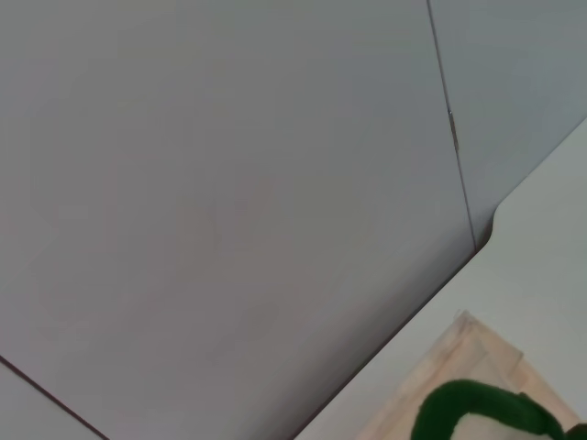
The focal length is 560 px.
How far is point x=89, y=315 from where the picture was taken (centimetres)? Format: JSON
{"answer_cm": 37.4}
Is point x=362, y=67 farther from the camera than point x=122, y=197, or is it the other way around? Format: JSON
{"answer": "point x=362, y=67"}
Along the viewing direction, how far away is point x=546, y=347 (centimetres)? Format: JSON
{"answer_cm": 48.2}
